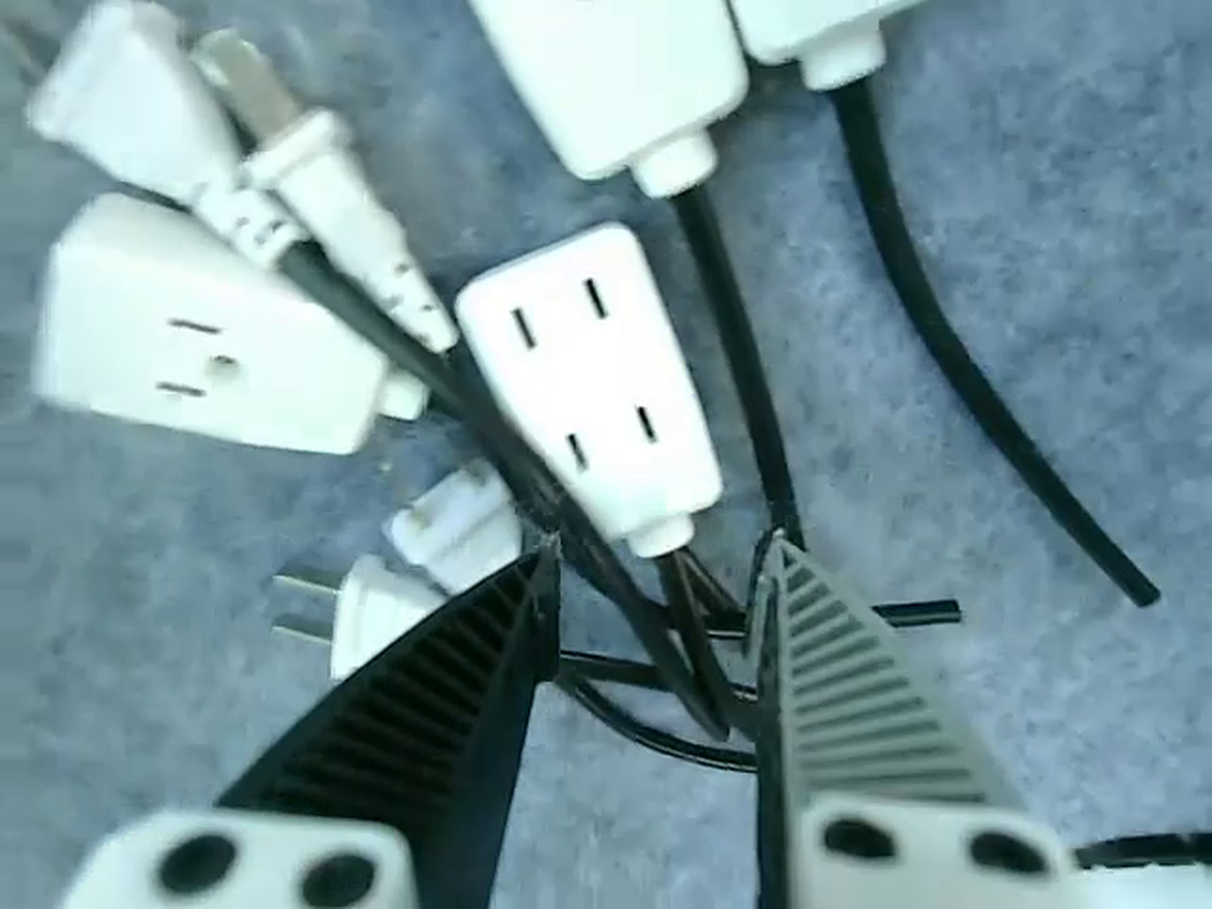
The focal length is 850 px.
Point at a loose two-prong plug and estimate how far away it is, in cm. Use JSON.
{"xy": [370, 608], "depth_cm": 16.9}
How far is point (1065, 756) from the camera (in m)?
0.213
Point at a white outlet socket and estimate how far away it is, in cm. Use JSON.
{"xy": [586, 387], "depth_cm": 13.2}
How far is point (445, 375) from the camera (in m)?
0.134
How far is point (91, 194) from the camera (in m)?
0.131
